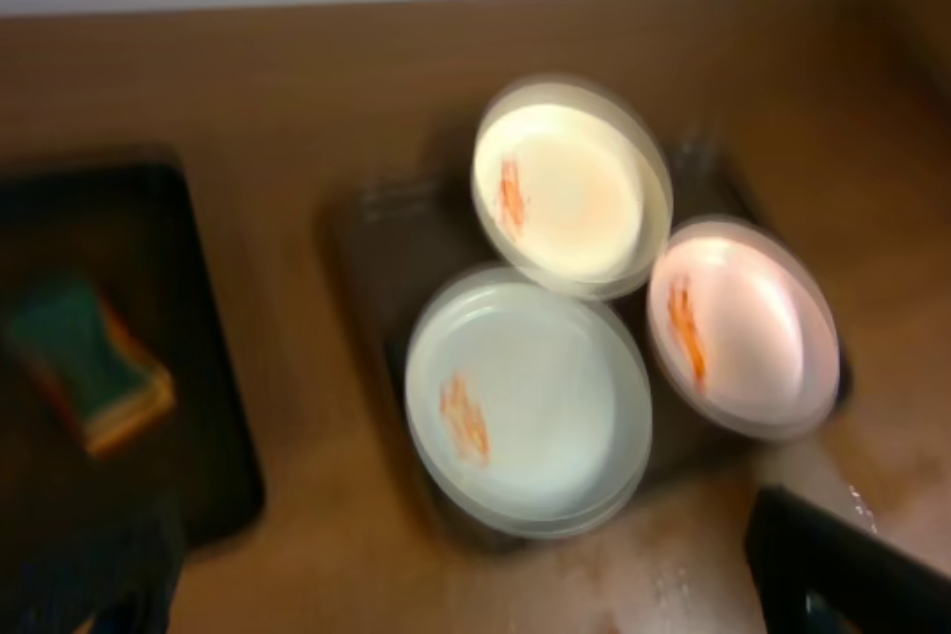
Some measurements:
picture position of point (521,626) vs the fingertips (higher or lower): lower
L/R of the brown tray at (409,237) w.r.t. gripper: left
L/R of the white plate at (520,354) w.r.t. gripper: right
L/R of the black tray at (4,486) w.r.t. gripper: left
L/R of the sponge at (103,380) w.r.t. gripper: left
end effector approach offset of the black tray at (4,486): 18cm
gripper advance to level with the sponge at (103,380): 22cm
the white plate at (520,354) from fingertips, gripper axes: right: 4cm, down: 15cm, forward: 32cm
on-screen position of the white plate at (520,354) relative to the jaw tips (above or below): above
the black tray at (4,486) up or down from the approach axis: down
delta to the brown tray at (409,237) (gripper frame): left: 5cm, down: 8cm, forward: 38cm
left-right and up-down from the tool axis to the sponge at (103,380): left: 22cm, down: 12cm
